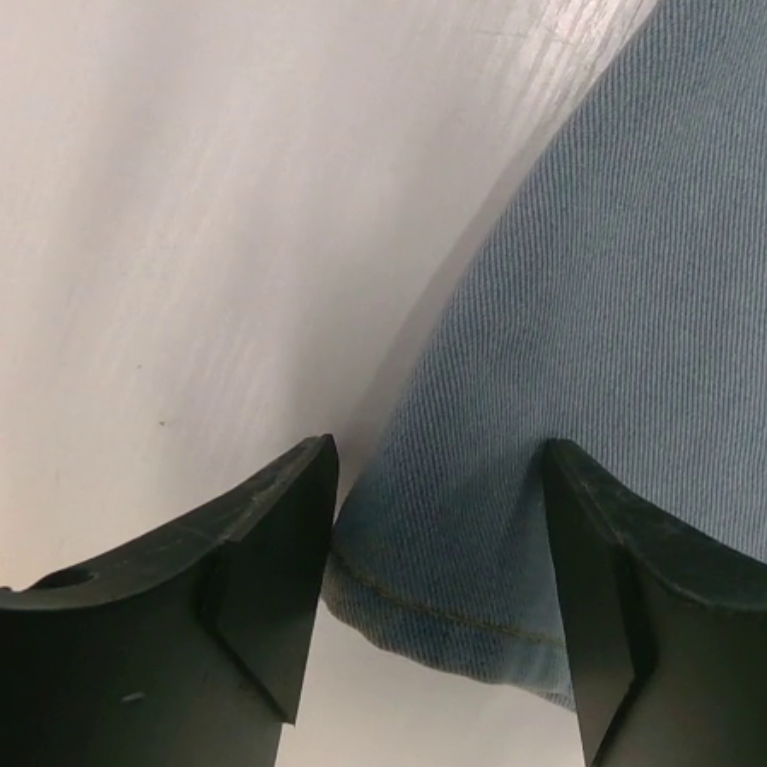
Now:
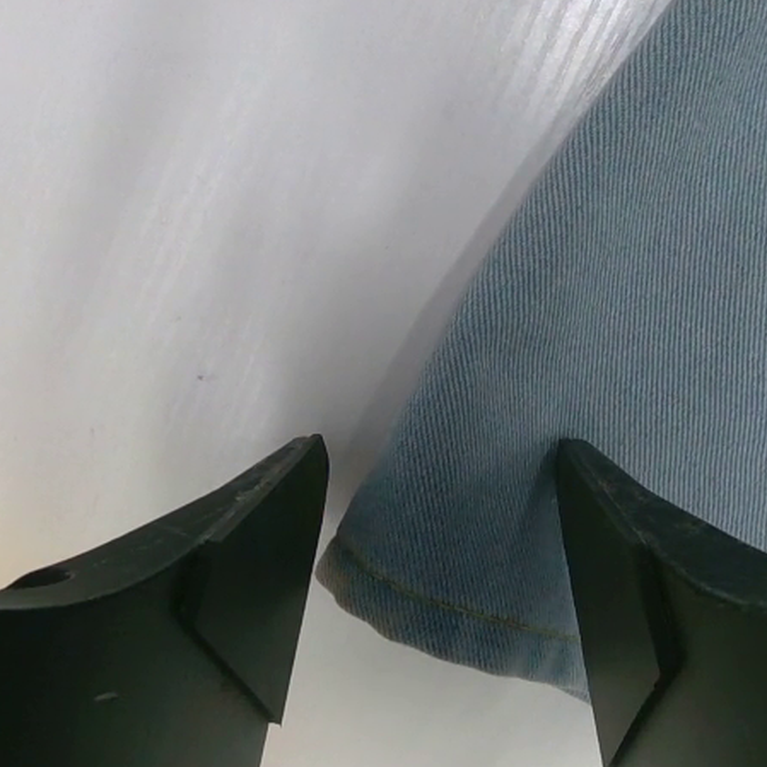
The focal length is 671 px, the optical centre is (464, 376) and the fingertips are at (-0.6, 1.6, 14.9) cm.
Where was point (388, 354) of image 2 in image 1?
[375, 360]
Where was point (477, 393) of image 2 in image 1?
[463, 397]
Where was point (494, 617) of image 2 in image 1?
[486, 624]
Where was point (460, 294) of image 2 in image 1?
[446, 298]
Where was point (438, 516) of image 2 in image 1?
[424, 521]
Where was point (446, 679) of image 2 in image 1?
[434, 686]
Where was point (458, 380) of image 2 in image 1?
[443, 384]
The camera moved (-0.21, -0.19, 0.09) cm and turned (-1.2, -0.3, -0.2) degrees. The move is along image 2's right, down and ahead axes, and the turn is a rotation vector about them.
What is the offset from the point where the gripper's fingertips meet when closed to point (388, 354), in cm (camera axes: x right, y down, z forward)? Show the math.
In image 1: (375, 360)
Lens distortion: small
With the camera's turn undone = (375, 360) rotated by (1.2, 0.3, 0.2) degrees = (379, 346)
Disparity in x = 379 - 388 = -9 px, too small to triangulate
Estimated depth: about 14.2 cm
Right of the camera = (x - centre x) * depth / focal length = (388 - 464) * 14.2 / 671 = -1.6 cm
Down from the camera = (y - centre y) * depth / focal length = (354 - 376) * 14.2 / 671 = -0.5 cm
Offset = (right, down, depth) - fingertips = (-1.6, -0.5, 14.2) - (-0.6, 1.6, 14.9) = (-1.0, -2.1, -0.7) cm
Between the fingers? no
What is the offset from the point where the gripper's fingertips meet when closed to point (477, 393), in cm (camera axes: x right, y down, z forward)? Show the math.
In image 1: (463, 397)
Lens distortion: small, but there's too little parallax to triangulate reliably
Estimated depth: about 14.1 cm
Right of the camera = (x - centre x) * depth / focal length = (477 - 464) * 14.1 / 671 = 0.3 cm
Down from the camera = (y - centre y) * depth / focal length = (393 - 376) * 14.1 / 671 = 0.4 cm
Offset = (right, down, depth) - fingertips = (0.3, 0.4, 14.1) - (-0.6, 1.6, 14.9) = (0.9, -1.2, -0.8) cm
Between the fingers? maybe
